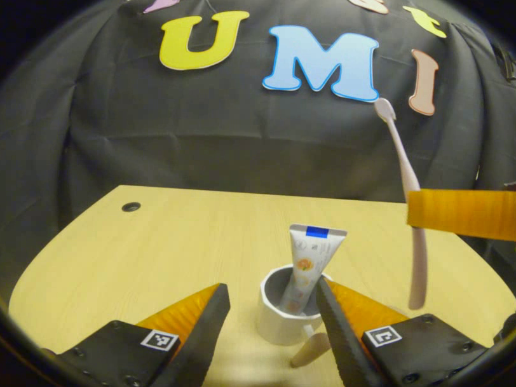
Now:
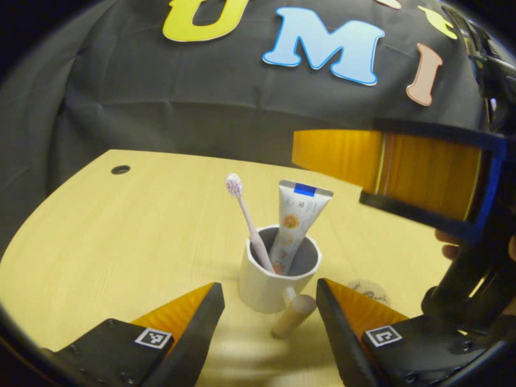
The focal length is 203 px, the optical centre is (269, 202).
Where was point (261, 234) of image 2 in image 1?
[275, 274]
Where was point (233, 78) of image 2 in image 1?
[235, 108]
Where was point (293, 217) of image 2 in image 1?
[307, 260]
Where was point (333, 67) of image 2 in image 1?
[334, 87]
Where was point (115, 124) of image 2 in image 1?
[122, 158]
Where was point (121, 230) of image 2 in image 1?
[133, 268]
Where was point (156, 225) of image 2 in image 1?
[168, 263]
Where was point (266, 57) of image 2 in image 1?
[266, 82]
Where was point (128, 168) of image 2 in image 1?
[138, 205]
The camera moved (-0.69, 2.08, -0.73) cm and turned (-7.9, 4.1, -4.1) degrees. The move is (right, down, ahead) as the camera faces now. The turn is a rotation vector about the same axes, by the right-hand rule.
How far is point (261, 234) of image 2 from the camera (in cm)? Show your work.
Match in image 1: (275, 274)
Lens distortion: too large to triangulate
Depth by eye: about 23.3 cm
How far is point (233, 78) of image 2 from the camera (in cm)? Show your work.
Match in image 1: (235, 108)
Lens distortion: too large to triangulate
Depth by eye: about 54.3 cm
